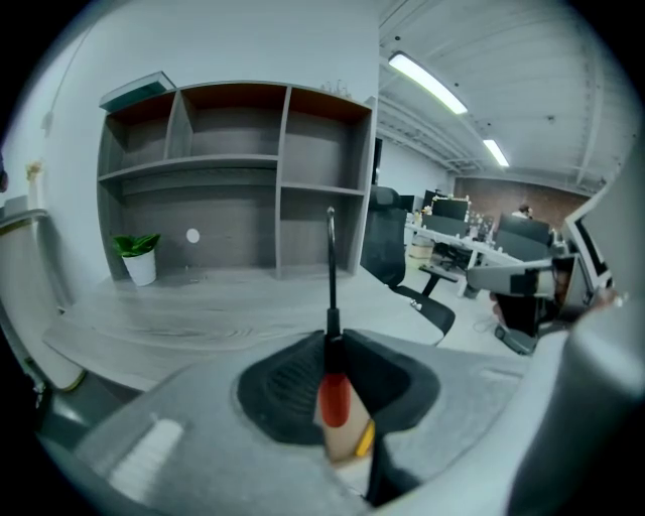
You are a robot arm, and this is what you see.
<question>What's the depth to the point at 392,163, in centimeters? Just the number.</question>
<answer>302.2</answer>
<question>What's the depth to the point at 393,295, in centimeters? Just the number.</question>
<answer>41.2</answer>
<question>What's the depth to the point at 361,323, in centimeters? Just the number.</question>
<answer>30.0</answer>
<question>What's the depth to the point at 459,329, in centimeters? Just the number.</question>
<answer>113.3</answer>
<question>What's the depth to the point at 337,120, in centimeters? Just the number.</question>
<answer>43.5</answer>
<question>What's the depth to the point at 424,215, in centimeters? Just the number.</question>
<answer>219.6</answer>
